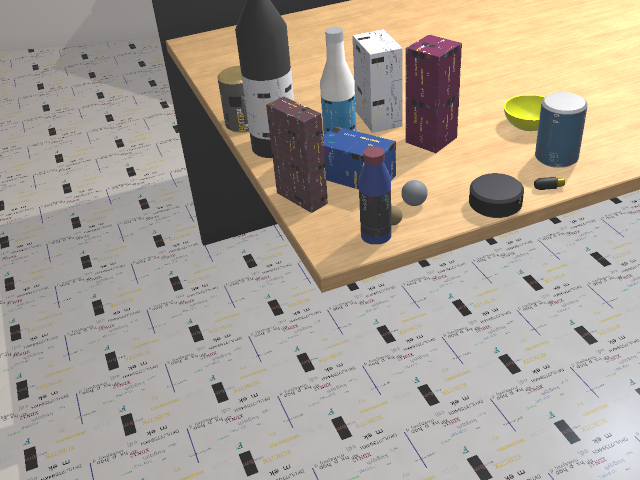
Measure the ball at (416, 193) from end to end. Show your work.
Real span ≈ 4.2 cm
Edge pixels: (401, 193), (427, 193)
Span in pixels = 427 - 401 = 26 px
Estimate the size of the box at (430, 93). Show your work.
Real span ≈ 19.9 cm
Edge pixels: (428, 150), (434, 36)
Span in pixels = √((434 - 428)² + (150 - 36)²) = 114 px
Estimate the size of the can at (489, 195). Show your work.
Real span ≈ 8.3 cm
Edge pixels: (469, 195), (523, 195)
Span in pixels = 523 - 469 = 54 px
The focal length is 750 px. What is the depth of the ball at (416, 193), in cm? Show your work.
Distance = focal length · real span / span in pixels = 750 · 4.2 / 26 = 121.2 cm
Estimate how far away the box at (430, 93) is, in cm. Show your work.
Distance = focal length · real span / span in pixels = 750 · 19.9 / 114 = 130.9 cm
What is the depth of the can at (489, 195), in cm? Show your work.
Distance = focal length · real span / span in pixels = 750 · 8.3 / 54 = 115.3 cm
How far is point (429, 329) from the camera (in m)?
1.909
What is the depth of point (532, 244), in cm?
215.0
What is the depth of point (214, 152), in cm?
208.6
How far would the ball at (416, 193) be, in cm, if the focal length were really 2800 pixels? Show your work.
Distance = focal length · real span / span in pixels = 2800 · 4.2 / 26 = 452.3 cm
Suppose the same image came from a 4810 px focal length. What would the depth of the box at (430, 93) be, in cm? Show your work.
Distance = focal length · real span / span in pixels = 4810 · 19.9 / 114 = 839.6 cm
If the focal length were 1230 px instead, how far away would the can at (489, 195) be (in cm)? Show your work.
Distance = focal length · real span / span in pixels = 1230 · 8.3 / 54 = 189.1 cm
